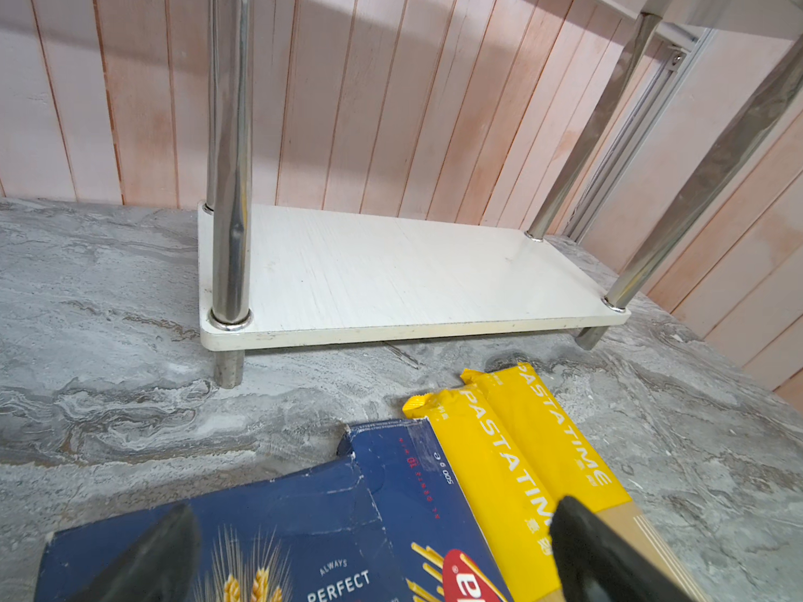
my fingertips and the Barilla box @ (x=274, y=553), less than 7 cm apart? No
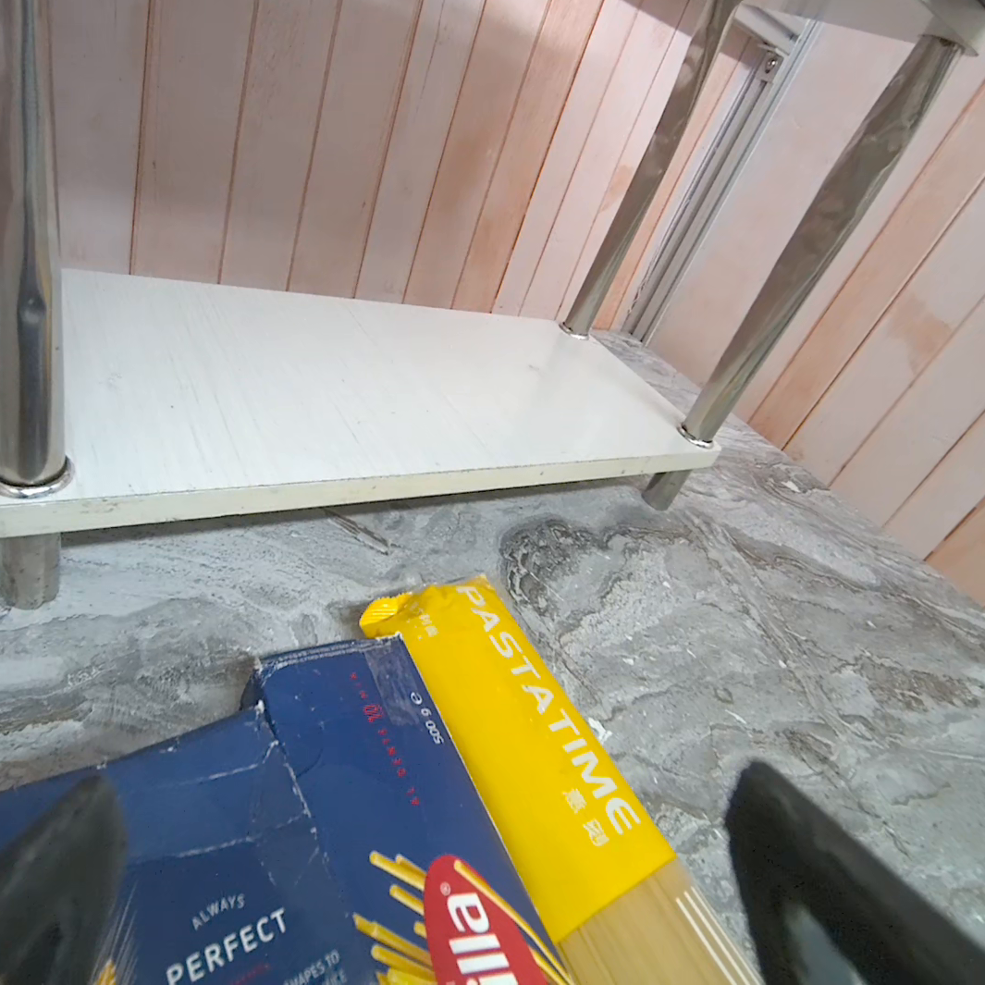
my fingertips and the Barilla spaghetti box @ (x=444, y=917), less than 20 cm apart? Yes
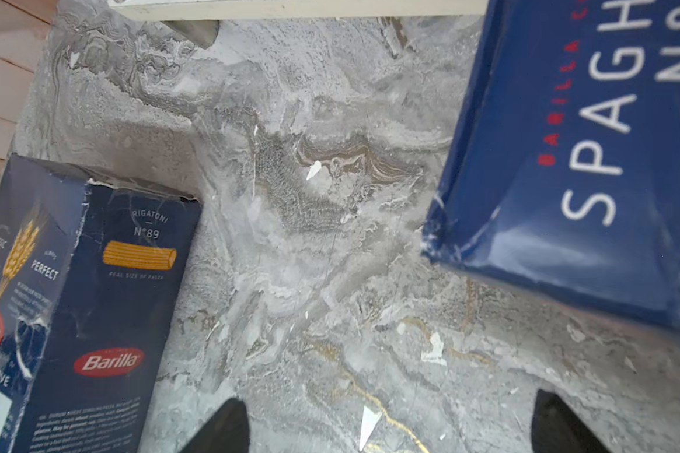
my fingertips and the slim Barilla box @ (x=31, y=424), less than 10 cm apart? No
